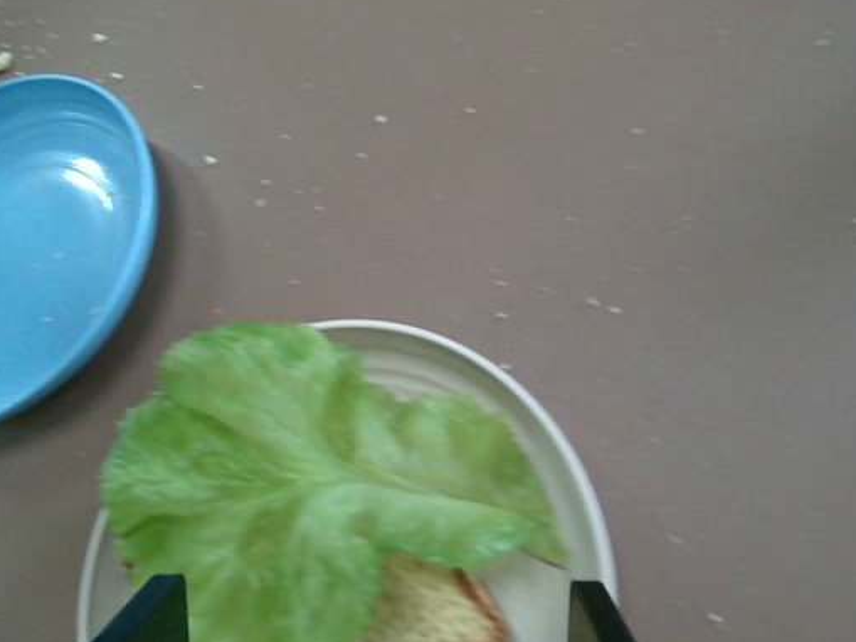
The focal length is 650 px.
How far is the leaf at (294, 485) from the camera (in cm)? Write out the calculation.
Physical span ≈ 13.9 cm
Edge pixels: (125, 562), (476, 403)
Span in pixels = √((476 − 125)² + (562 − 403)²) = 385 px
Depth = focal length × physical span ÷ span in pixels = 650 × 13.9 ÷ 385 = 23.5 cm
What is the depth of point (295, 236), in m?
0.309
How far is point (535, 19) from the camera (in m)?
0.312
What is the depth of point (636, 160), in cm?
27.5
